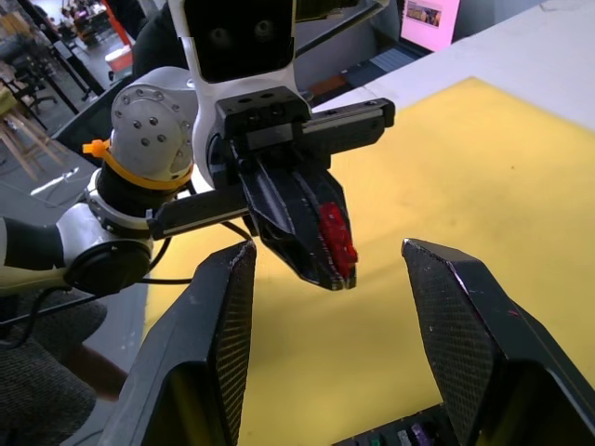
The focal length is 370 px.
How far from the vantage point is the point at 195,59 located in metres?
0.140

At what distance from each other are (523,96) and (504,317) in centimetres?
49.5

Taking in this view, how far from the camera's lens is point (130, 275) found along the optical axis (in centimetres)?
29.8

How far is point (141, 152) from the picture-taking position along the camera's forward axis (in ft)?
0.755

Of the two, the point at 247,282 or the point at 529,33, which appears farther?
the point at 529,33

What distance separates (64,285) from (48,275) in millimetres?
19

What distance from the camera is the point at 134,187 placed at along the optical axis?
25.4 centimetres

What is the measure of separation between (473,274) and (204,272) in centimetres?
5.5

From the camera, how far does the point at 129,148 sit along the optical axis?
0.228 meters

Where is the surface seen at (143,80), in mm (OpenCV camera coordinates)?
(-92, -83, 219)

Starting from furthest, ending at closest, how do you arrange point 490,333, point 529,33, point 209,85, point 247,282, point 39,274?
point 529,33 → point 39,274 → point 209,85 → point 247,282 → point 490,333

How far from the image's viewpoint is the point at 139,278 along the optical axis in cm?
31.0

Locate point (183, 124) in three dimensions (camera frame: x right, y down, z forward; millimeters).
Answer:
(-68, -57, 221)

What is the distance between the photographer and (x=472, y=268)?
74 mm

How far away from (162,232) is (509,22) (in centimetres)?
73.7

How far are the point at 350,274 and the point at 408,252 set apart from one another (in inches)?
0.81

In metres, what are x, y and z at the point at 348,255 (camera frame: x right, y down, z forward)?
(0.014, 0.010, 0.097)

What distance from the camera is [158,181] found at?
0.824 feet

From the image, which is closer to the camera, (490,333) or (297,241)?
(490,333)

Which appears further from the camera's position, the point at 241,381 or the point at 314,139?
the point at 314,139

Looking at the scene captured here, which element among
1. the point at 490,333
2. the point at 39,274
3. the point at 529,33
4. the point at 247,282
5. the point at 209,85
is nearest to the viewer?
the point at 490,333

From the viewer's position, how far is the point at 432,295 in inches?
3.28

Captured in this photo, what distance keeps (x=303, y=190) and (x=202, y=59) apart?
68 mm
